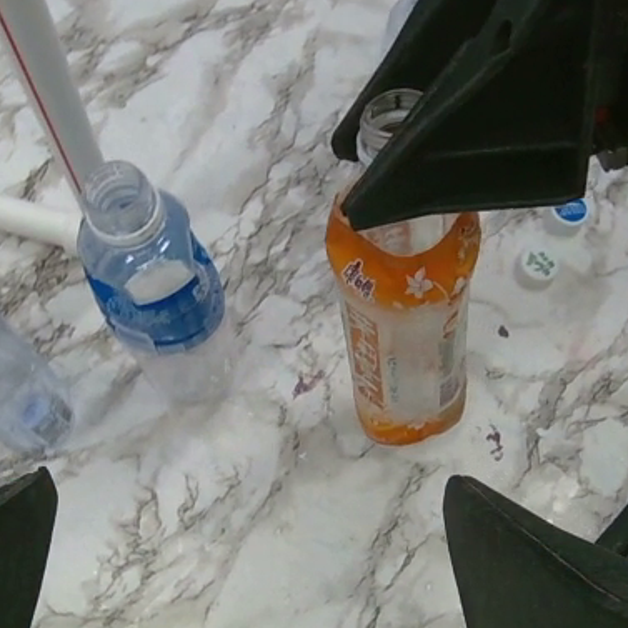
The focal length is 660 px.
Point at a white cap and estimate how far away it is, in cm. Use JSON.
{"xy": [537, 265], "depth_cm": 47.6}
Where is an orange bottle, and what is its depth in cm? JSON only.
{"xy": [403, 272], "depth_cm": 26.2}
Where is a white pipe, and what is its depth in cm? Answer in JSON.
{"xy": [42, 74], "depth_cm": 29.7}
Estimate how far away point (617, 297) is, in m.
0.481
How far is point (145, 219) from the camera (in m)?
0.260
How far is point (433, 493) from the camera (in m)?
0.434
